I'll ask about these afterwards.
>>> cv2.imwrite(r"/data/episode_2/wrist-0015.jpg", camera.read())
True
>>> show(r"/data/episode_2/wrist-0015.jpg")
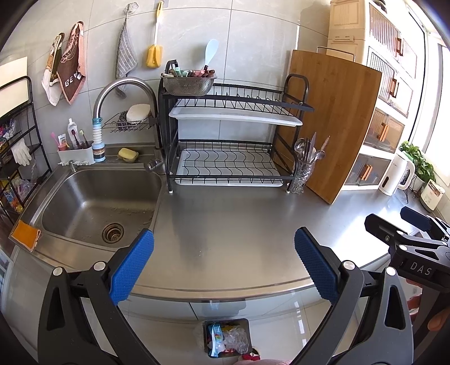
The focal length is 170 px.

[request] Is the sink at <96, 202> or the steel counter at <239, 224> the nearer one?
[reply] the steel counter
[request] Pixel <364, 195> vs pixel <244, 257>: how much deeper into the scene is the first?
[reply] 0.240 metres
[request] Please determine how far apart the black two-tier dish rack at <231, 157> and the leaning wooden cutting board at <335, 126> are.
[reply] 0.395 metres
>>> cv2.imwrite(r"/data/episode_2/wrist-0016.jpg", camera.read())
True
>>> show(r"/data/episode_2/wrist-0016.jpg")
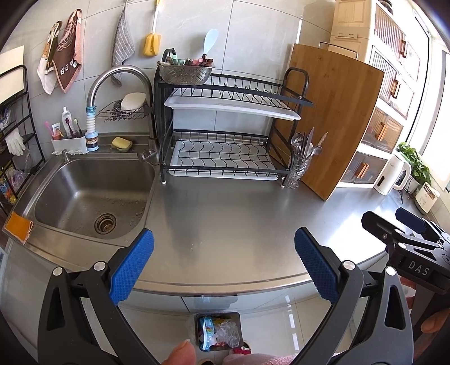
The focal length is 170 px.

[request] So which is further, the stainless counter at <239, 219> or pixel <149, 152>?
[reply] pixel <149, 152>
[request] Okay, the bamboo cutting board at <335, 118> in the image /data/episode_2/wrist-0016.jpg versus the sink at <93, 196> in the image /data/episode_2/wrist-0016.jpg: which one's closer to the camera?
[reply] the bamboo cutting board
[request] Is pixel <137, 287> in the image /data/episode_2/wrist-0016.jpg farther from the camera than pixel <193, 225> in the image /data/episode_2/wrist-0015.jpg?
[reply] no
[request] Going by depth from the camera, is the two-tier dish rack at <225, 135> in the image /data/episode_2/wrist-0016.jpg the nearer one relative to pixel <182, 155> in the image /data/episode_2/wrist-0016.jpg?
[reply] no
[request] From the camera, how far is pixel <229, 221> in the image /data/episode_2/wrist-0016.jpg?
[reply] 0.439 metres
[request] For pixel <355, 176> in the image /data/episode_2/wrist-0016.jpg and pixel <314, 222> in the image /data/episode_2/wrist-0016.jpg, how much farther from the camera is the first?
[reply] 0.136 metres
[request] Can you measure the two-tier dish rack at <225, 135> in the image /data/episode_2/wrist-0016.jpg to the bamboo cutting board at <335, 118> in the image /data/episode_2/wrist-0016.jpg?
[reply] 0.424 metres
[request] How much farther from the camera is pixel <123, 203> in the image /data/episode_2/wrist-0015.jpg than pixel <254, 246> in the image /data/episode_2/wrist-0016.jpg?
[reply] 0.328 metres
